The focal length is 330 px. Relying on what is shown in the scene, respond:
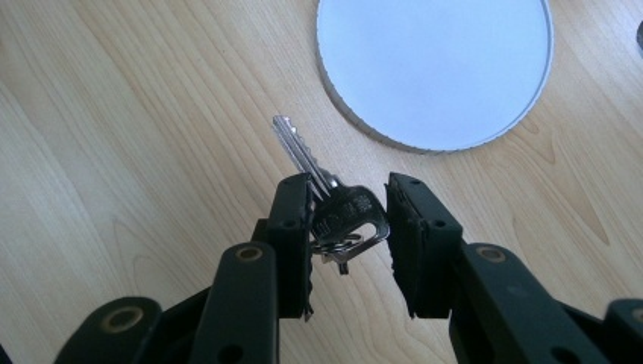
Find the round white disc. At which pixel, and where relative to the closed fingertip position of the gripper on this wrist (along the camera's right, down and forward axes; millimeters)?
(435, 69), offset (72, -86, 118)

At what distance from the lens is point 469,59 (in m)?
0.23

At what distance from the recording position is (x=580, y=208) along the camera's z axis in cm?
24.1

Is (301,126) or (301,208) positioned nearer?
(301,208)

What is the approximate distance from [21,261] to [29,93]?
112 millimetres

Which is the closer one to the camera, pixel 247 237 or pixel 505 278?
pixel 505 278

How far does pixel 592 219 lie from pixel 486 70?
5.32 inches

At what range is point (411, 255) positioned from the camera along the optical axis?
8.1cm

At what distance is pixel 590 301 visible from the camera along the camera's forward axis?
237 mm

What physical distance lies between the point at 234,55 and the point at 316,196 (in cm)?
16.4

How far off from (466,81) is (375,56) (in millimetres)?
67

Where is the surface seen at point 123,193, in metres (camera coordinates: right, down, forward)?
(-0.132, 0.008, 0.220)

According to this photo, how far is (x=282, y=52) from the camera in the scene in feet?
0.76

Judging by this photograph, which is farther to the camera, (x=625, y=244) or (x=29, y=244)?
(x=625, y=244)

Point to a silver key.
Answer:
(301,150)

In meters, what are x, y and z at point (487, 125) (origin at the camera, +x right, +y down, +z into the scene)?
(0.116, -0.039, 0.229)

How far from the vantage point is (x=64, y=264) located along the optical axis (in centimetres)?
21.5

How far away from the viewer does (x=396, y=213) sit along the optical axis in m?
0.09

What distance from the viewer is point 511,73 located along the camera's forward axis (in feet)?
0.77
